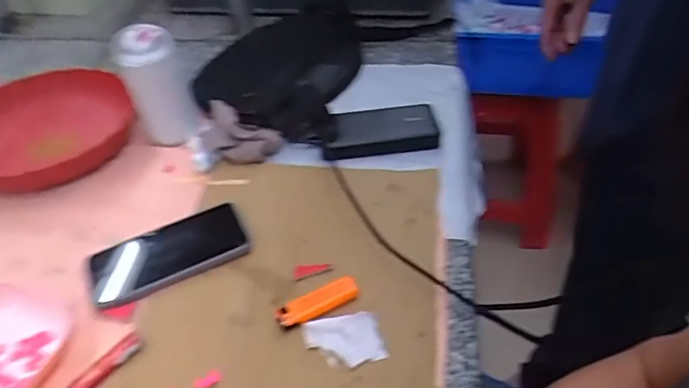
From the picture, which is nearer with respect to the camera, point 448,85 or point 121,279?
point 121,279

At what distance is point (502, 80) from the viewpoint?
115.2 centimetres

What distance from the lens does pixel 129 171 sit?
661mm

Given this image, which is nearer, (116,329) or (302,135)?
(116,329)

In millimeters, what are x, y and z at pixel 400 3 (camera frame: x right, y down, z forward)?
(130, -441, 1216)

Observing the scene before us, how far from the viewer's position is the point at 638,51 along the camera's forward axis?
55.0 cm

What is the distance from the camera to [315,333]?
0.479m

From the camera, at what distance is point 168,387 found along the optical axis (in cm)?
45.6

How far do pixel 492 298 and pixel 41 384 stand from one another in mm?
1330

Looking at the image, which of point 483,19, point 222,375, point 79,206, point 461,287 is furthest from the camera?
point 483,19

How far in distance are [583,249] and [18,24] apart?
1050mm

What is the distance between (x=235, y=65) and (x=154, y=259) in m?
0.450

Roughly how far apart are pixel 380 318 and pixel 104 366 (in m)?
0.250

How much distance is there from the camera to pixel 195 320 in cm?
50.1

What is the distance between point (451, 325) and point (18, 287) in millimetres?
437

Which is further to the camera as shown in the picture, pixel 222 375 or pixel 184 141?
pixel 184 141

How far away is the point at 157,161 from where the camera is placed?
673mm

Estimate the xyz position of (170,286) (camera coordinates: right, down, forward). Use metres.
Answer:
(-0.175, 0.093, 0.530)

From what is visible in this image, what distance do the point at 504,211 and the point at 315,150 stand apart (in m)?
0.894

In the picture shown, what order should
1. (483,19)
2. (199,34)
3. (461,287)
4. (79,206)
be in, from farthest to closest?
(483,19), (199,34), (79,206), (461,287)

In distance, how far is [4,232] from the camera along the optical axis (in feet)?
1.927

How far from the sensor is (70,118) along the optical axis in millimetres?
744

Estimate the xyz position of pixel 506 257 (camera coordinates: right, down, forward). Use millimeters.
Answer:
(473, 185, 1536)
